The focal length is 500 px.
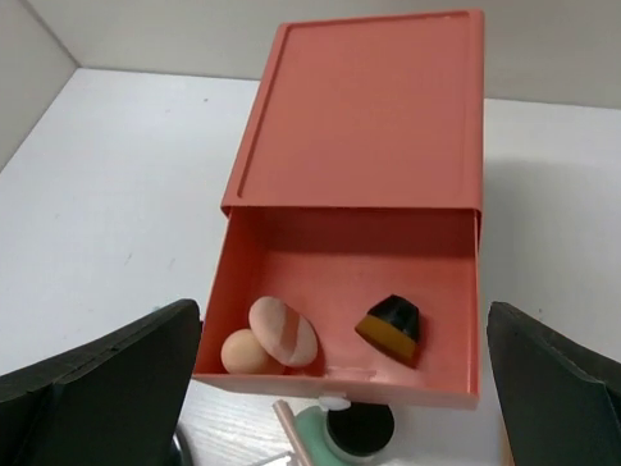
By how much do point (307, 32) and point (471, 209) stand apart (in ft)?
0.773

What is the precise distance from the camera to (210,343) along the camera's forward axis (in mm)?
351

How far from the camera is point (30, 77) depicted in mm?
852

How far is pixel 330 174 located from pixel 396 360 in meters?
0.140

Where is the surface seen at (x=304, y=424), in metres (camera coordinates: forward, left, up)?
(0.469, 0.006, -0.180)

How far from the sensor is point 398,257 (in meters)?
0.387

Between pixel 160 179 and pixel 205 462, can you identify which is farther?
pixel 160 179

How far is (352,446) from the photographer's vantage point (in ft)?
1.407

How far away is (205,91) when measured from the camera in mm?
800

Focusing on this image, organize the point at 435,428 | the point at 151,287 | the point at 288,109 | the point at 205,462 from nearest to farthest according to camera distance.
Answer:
the point at 288,109 < the point at 435,428 < the point at 205,462 < the point at 151,287

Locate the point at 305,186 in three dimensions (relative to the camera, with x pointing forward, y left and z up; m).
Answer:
(0.364, 0.003, 0.033)

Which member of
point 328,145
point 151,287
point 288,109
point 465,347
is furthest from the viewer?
point 151,287

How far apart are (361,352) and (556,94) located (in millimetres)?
442

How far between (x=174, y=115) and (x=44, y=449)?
756 millimetres

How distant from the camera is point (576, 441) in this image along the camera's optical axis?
81 mm

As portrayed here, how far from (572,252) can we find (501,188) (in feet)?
0.364

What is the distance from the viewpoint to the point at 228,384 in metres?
0.343

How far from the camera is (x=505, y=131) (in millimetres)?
610

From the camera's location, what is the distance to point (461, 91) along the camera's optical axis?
1.218ft

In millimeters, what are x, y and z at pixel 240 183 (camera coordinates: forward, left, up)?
(379, 51, 36)

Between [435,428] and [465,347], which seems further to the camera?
[435,428]

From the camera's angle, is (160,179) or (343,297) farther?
(160,179)

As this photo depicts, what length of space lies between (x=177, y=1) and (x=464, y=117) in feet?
1.652
